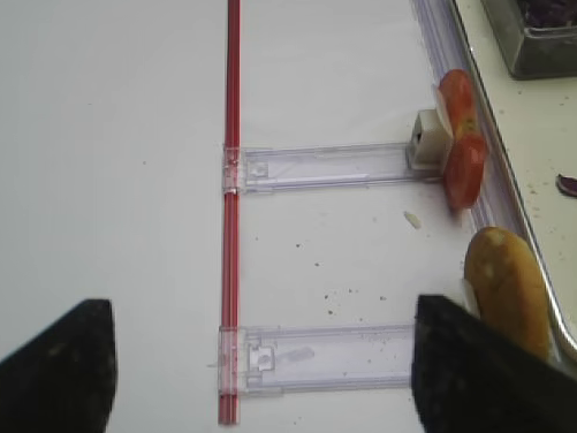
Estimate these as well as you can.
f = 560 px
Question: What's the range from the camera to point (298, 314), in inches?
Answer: 13.8

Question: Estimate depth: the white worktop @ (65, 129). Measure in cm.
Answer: 43.8

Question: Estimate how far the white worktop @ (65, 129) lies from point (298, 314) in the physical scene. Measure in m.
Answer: 0.240

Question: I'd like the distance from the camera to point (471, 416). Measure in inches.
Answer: 3.7

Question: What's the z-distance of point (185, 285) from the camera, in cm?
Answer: 36.3

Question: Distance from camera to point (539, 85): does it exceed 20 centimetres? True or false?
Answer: true

